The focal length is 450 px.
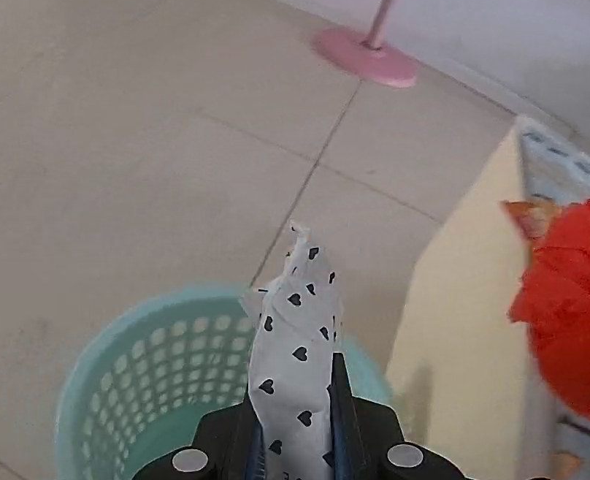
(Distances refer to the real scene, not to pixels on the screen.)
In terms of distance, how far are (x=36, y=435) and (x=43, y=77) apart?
856mm

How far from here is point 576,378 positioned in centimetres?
12.5

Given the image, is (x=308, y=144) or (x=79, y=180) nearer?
(x=79, y=180)

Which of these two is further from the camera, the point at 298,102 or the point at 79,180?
the point at 298,102

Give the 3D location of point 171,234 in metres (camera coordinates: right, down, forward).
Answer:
(-0.208, -0.011, 0.740)

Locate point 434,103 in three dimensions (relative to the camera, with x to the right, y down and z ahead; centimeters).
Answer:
(45.0, -44.8, 137.7)

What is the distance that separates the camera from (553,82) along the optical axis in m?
1.452

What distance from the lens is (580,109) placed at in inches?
57.67

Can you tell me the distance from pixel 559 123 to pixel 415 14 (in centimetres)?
71.2

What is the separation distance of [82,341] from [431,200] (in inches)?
30.90

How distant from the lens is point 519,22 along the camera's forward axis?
53.61 inches

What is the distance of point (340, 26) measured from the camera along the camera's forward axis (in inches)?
62.16

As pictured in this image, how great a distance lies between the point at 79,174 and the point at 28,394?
42.8 centimetres

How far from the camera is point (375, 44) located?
1415 millimetres

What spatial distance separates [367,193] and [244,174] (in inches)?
10.44

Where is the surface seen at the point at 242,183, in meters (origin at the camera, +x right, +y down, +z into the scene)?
(-0.101, -0.110, 0.866)

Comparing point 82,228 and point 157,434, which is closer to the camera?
point 157,434

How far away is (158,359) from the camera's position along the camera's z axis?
0.395m

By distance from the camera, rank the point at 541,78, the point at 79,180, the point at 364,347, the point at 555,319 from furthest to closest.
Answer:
the point at 541,78, the point at 79,180, the point at 364,347, the point at 555,319

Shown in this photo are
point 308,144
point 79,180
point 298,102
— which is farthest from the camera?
point 298,102

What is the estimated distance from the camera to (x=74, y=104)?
90.0 centimetres

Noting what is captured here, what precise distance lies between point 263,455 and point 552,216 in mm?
343

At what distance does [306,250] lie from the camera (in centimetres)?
12.4
